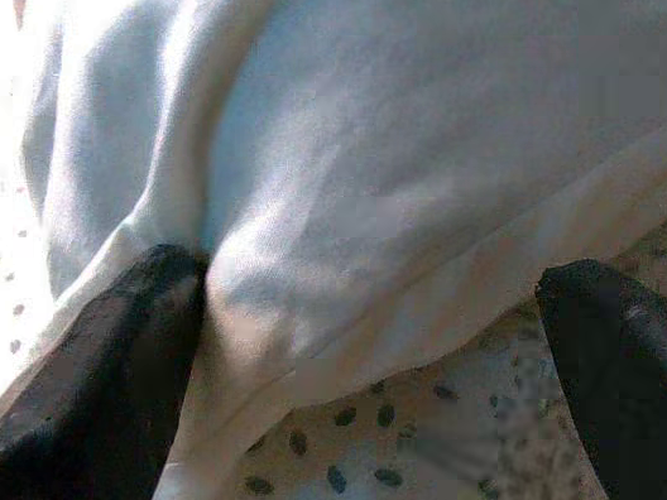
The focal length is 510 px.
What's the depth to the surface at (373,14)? about 0.081 metres
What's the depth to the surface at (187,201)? about 0.095 metres
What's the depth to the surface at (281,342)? about 0.090 metres
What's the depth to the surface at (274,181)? about 0.088 metres
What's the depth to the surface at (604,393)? about 0.080 metres
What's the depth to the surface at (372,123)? about 0.085 metres
